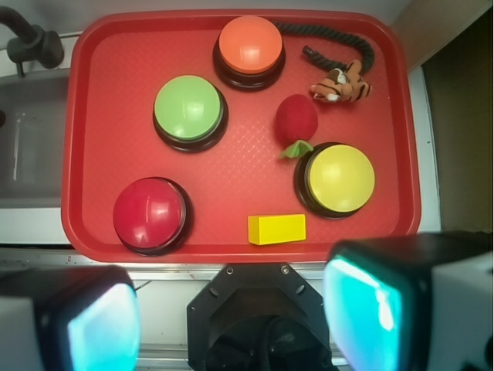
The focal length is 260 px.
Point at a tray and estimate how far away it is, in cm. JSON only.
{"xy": [127, 54], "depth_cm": 30.8}
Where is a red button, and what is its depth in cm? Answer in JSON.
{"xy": [148, 210], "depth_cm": 24.9}
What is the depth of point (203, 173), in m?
0.292
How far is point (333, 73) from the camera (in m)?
0.283
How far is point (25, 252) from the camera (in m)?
0.275
